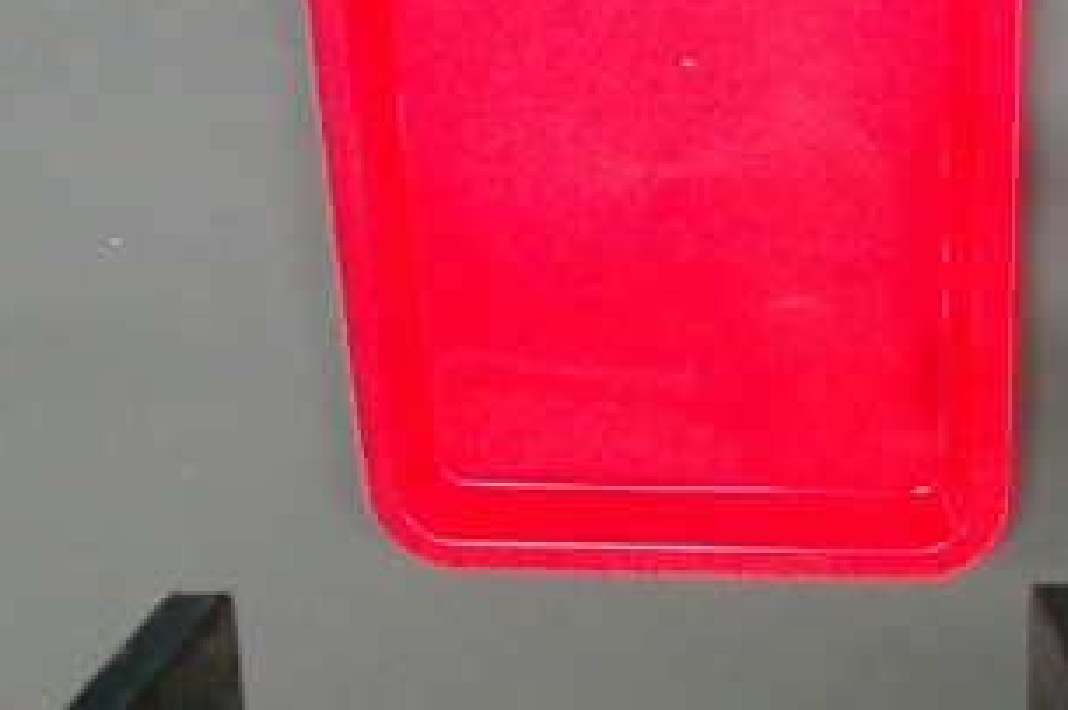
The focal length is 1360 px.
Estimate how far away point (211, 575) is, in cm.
61.8
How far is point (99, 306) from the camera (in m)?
0.587
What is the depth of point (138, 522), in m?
0.614
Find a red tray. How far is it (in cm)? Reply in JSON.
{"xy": [663, 1], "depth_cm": 52.6}
